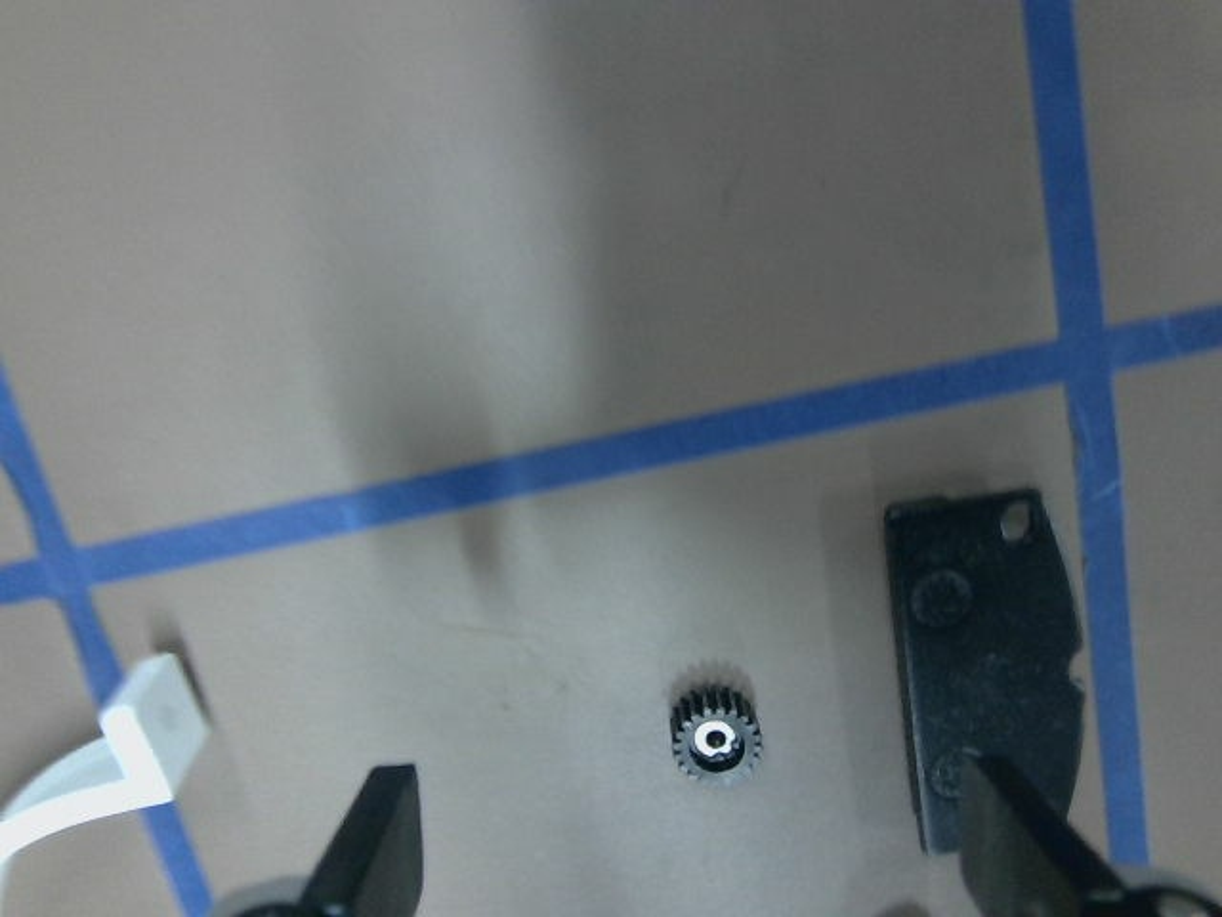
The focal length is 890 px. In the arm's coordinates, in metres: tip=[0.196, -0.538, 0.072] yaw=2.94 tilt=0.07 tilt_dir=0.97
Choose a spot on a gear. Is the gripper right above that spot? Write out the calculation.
Gear: pixel (715, 726)
Spot straight below the gripper: (674, 650)
Gap right in the image ≈ 0.010 m
Gap up in the image ≈ -0.018 m
Image right, in the arm's axes = (cos(yaw), sin(yaw)) = (cos(2.94), sin(2.94)) = (-0.980, 0.200)
Image up, in the arm's axes = (-sin(yaw), cos(yaw)) = (-0.200, -0.980)
Move = gap right × image right + gap up × image up = 0.010 × (-0.980, 0.200) + (-0.018) × (-0.200, -0.980) = (-0.006, 0.020) m
New position = tip + move = (0.196, -0.538) + (-0.006, 0.020) = (0.190, -0.518) m
Distance to move = √((-0.006)² + 0.020²) = 0.021 m
Lined up (within 0.02 m)? 0.021 ≥ 0.02, so no
